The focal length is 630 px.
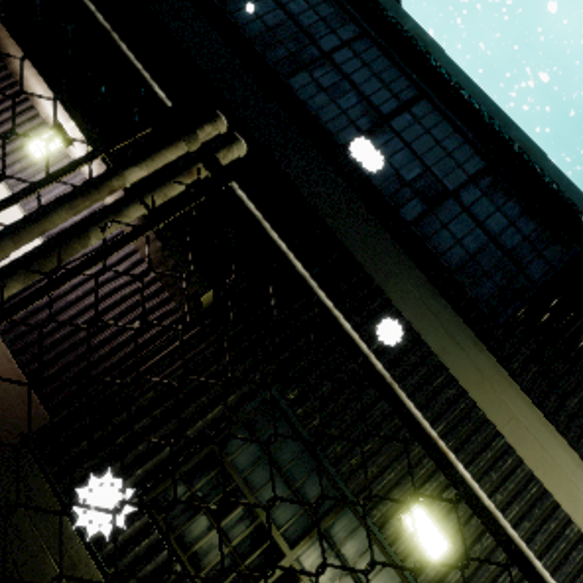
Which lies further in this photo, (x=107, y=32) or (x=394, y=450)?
(x=394, y=450)

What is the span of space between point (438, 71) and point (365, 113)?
1153mm

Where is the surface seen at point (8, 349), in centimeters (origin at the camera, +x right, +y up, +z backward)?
(-339, -58, -831)

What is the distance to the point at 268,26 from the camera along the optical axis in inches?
307

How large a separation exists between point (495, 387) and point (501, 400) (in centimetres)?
14

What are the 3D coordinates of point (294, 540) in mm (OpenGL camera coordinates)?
(71, -2152, -6302)

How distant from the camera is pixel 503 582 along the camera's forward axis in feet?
20.4

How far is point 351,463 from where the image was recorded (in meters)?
6.37

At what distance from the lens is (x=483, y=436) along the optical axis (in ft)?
21.4

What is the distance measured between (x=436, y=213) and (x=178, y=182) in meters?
6.20

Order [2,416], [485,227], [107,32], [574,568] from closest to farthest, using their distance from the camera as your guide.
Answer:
[107,32], [574,568], [485,227], [2,416]

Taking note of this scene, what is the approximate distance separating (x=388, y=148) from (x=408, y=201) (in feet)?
2.40

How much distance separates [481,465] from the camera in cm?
646

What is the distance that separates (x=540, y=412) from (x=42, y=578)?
474 cm

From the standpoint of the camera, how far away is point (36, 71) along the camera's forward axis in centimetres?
664

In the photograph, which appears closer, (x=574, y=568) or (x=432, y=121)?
(x=574, y=568)

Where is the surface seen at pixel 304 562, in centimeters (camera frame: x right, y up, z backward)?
(16, -232, -626)

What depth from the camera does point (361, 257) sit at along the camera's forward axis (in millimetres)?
6918

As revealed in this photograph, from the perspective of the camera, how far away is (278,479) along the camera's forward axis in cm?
642

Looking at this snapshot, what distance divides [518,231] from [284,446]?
3.59 m

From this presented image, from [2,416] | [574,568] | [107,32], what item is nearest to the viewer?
[107,32]

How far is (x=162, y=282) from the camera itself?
8.46 meters

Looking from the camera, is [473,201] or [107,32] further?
[473,201]
